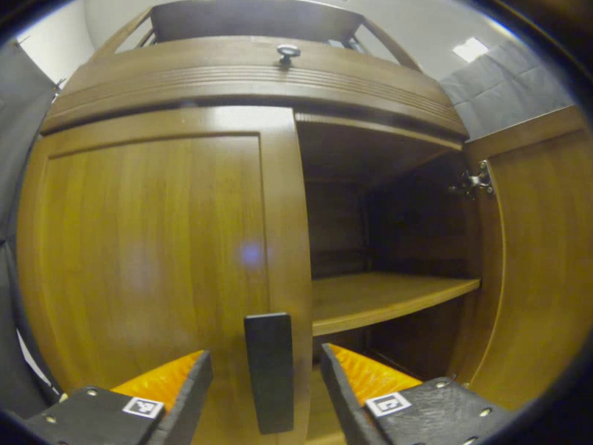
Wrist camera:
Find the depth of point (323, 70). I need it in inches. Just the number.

15.7

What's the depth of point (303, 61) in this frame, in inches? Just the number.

15.3

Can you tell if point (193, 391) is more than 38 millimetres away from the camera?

Yes.

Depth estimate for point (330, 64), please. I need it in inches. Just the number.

16.1

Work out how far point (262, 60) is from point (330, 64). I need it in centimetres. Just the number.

15.3

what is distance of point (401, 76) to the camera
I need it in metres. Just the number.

0.475

